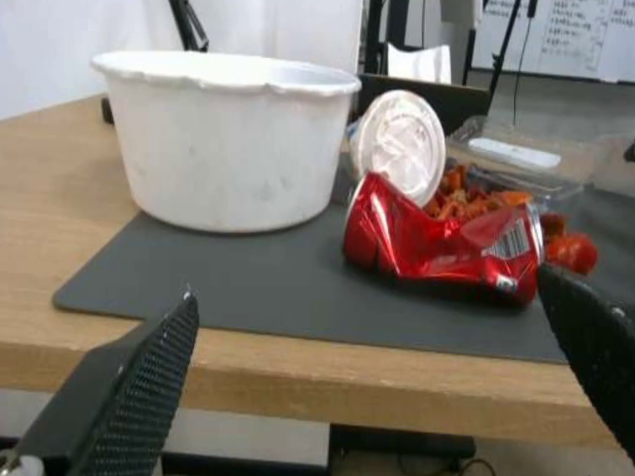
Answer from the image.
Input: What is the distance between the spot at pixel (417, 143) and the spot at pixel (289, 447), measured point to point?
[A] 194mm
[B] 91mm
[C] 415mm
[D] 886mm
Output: D
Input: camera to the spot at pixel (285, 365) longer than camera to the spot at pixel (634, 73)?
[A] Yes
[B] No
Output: B
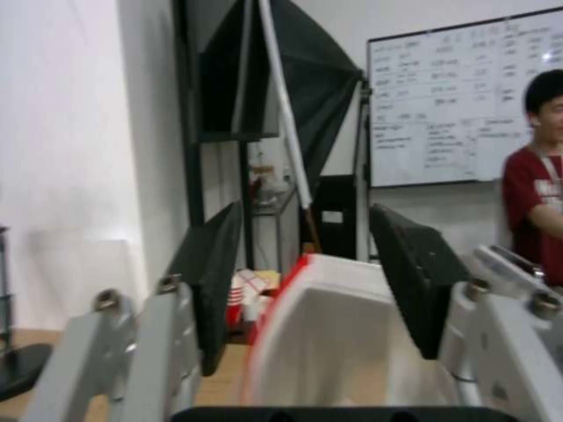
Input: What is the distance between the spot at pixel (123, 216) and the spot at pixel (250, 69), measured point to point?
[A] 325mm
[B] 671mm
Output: B
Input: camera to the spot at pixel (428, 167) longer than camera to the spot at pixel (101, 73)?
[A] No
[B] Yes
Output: B
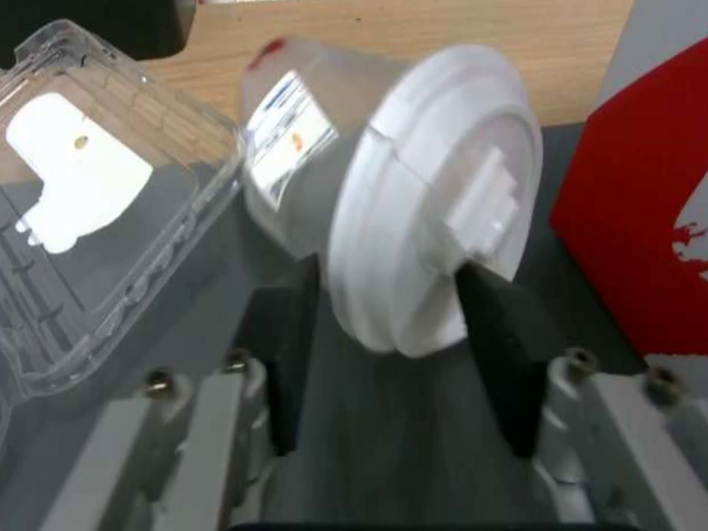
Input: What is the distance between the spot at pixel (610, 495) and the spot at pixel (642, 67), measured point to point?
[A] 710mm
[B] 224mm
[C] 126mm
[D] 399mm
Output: C
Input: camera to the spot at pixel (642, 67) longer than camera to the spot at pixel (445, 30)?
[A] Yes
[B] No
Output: B
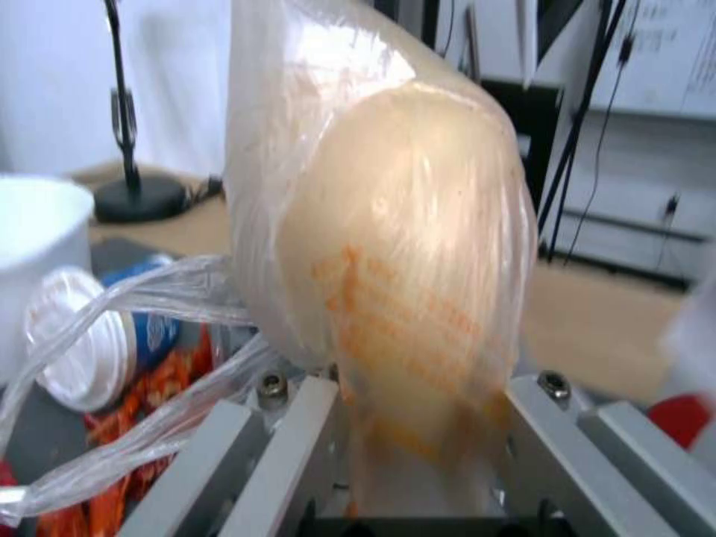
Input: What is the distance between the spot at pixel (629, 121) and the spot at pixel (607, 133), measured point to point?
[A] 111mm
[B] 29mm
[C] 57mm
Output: A
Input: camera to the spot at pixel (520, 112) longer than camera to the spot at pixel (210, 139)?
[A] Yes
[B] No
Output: A
